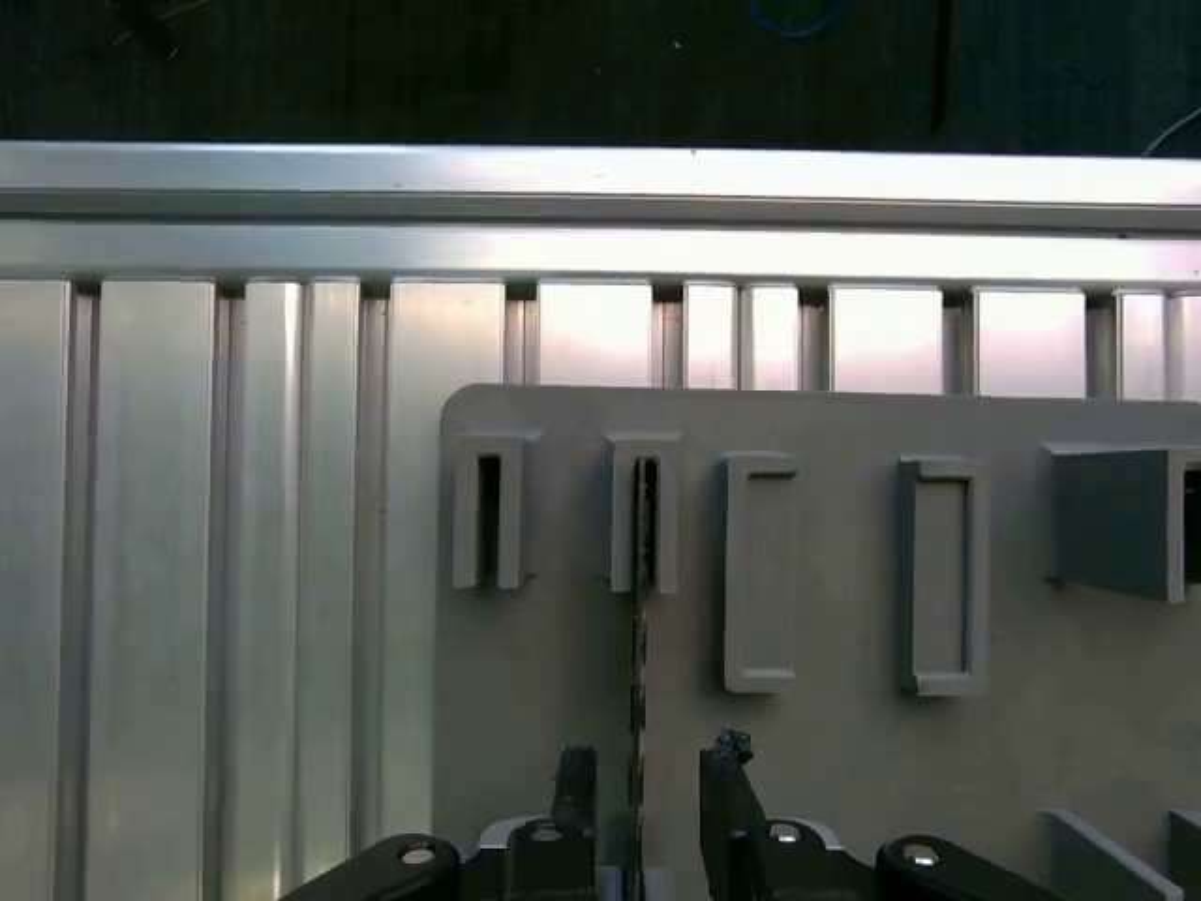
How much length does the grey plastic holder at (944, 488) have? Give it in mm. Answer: Estimated 58 millimetres.
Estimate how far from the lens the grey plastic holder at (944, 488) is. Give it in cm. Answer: 18.4 centimetres.
